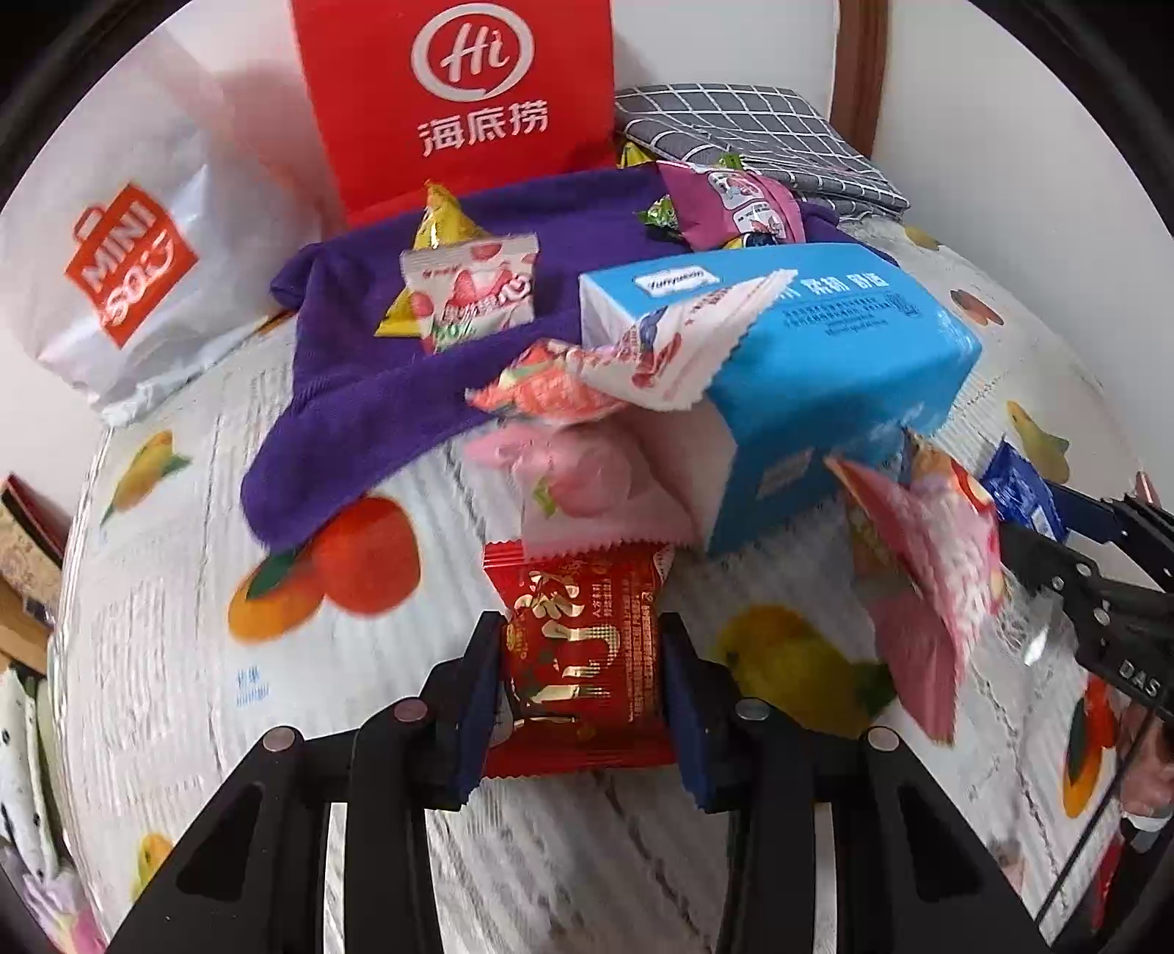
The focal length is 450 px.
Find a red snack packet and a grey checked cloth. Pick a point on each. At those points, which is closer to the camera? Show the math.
Red snack packet: pixel (580, 697), depth ≈ 10.0 cm
Grey checked cloth: pixel (800, 150), depth ≈ 33.8 cm
Compare the depths: 10.0 < 33.8
Closer: red snack packet
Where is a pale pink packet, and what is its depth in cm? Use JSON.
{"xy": [588, 488], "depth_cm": 11.9}
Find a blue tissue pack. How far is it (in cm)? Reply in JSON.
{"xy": [858, 356], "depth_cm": 11.0}
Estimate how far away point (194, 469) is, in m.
0.179
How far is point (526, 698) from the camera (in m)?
0.101
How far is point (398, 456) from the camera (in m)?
0.165
